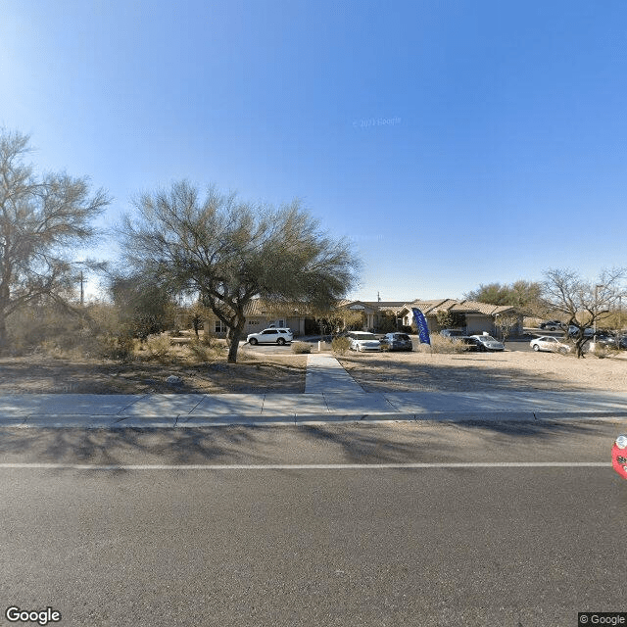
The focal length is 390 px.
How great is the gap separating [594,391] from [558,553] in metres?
8.69

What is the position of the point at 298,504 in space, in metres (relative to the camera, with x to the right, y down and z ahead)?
(-0.15, 1.88, 3.87)

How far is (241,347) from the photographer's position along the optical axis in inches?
1235

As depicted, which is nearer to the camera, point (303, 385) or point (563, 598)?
point (563, 598)

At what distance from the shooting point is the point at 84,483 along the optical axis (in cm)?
438

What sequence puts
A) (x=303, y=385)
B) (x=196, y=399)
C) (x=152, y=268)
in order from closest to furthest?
(x=196, y=399), (x=303, y=385), (x=152, y=268)

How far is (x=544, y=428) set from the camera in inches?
266

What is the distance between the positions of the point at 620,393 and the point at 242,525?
10205 millimetres

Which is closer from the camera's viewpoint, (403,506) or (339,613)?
(339,613)

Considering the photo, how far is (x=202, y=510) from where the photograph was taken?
3727mm

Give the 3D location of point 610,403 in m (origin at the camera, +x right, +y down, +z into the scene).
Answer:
(6.35, 1.92, 8.38)

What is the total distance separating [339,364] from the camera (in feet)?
56.1

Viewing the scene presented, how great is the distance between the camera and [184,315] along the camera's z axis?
25.2m

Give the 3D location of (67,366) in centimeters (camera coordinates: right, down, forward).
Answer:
(-945, 205, 1504)

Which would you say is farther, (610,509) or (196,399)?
(196,399)

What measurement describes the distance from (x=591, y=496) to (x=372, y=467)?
89.2 inches

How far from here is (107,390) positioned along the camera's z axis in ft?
32.8

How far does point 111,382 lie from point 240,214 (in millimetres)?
7877

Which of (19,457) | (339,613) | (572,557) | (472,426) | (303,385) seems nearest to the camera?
(339,613)

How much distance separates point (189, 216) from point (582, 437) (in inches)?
545

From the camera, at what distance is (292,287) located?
48.8 ft

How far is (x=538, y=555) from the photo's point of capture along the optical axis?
2.96 meters

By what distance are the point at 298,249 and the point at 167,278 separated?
5.12 m
